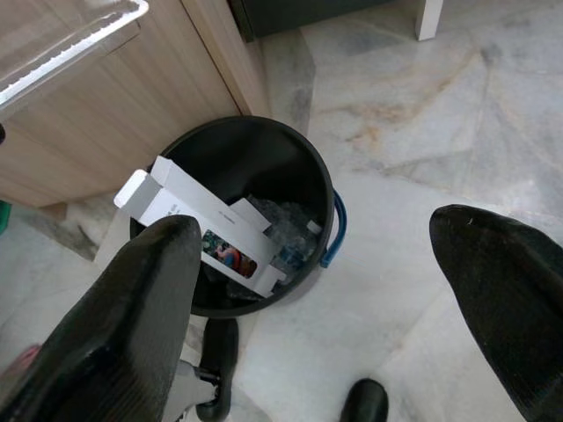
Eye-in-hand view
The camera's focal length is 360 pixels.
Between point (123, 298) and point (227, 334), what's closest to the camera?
point (123, 298)
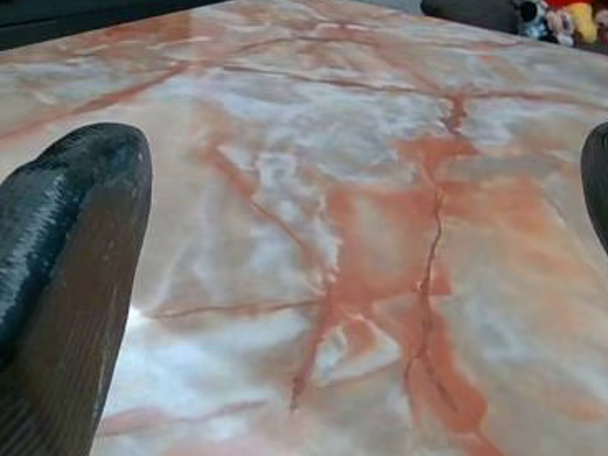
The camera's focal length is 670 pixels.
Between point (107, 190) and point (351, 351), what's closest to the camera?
point (107, 190)
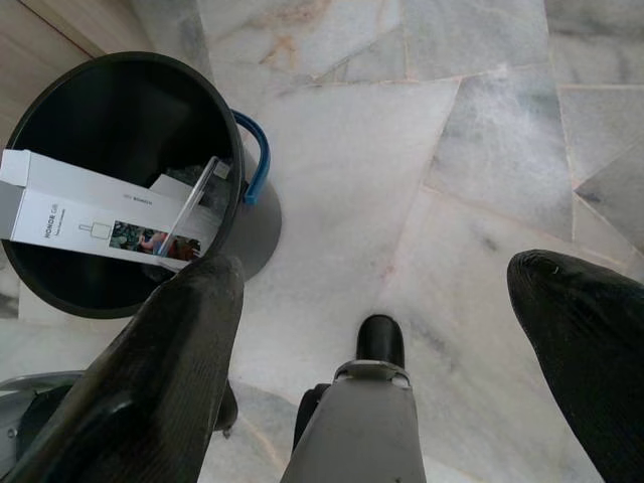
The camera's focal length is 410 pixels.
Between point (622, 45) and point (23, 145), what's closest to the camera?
point (23, 145)
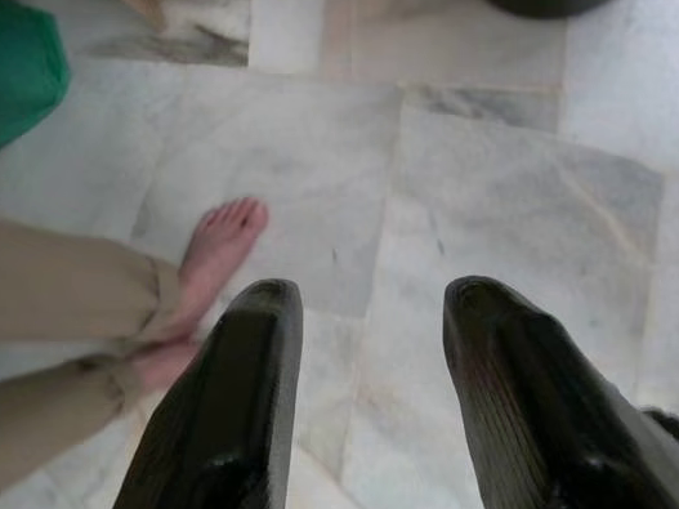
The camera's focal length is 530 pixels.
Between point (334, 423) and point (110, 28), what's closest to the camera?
point (334, 423)
